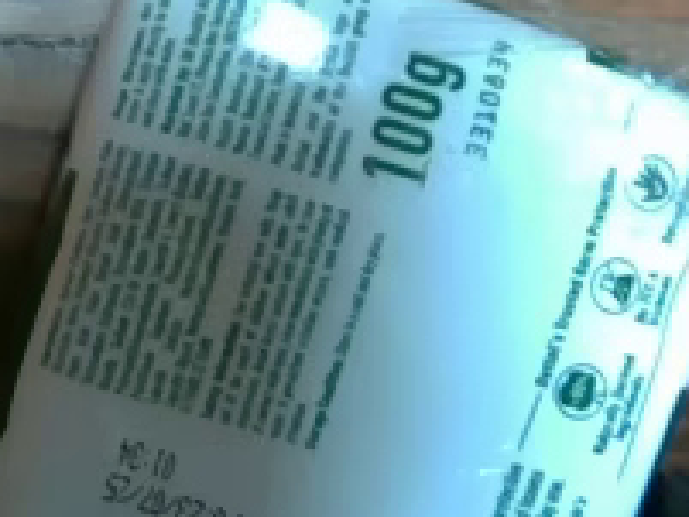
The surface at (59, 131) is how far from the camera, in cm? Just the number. 11.3
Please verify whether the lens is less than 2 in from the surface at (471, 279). no
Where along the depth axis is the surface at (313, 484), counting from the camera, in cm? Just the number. 9.5
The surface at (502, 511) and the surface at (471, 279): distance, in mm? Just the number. 19
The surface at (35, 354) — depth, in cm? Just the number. 9.1
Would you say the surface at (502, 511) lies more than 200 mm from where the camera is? no
